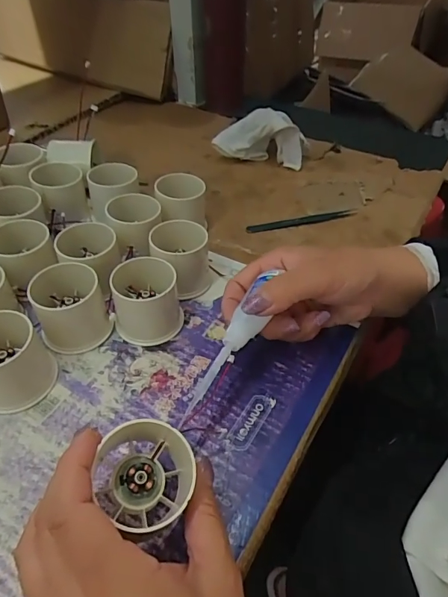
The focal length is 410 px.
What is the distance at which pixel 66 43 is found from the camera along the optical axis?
64.5 cm

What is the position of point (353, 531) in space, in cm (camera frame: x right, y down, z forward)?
(9.9, 17.8, 31.7)

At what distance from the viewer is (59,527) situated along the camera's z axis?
0.553 ft

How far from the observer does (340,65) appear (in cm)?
216.9

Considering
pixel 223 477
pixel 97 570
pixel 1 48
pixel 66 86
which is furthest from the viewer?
pixel 1 48

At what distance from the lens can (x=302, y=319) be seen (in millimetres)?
294

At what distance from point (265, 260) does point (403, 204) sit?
0.891ft

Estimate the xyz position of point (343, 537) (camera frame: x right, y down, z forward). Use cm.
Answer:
(9.1, 18.2, 31.5)

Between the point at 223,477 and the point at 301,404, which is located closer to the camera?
the point at 223,477

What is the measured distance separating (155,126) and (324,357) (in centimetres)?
45.8

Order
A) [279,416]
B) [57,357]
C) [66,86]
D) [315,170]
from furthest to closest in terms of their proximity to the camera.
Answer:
1. [66,86]
2. [315,170]
3. [57,357]
4. [279,416]

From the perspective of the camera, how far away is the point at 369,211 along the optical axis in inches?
18.69

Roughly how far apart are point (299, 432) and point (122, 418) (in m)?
0.12

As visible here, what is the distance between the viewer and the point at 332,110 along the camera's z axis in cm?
110.8

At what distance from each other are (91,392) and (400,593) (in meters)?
0.26

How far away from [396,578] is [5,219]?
418 millimetres

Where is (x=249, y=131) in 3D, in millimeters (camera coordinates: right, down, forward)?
(32, -213, 529)

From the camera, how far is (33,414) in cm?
29.2

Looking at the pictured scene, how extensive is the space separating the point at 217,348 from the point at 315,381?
0.08 m

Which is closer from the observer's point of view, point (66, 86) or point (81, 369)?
point (81, 369)

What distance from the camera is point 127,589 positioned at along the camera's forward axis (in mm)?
162

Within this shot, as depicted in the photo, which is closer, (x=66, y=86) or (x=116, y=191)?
(x=116, y=191)

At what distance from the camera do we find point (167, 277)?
34.7 cm
